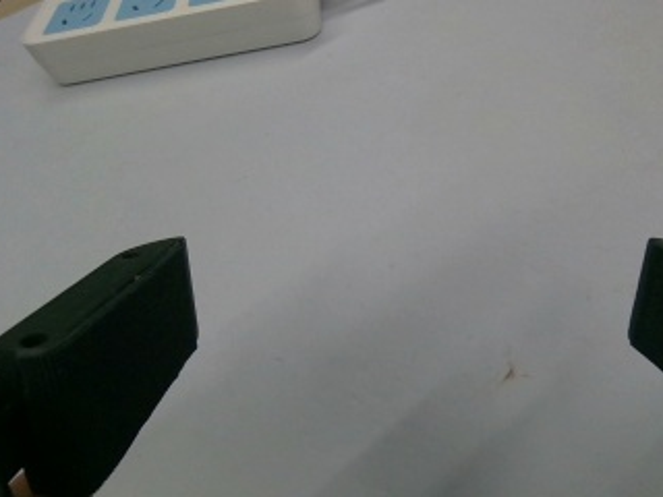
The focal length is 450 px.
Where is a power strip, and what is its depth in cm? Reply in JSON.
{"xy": [168, 36], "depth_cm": 24.4}
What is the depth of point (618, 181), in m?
0.175
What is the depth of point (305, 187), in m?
0.195
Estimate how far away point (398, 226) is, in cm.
17.7
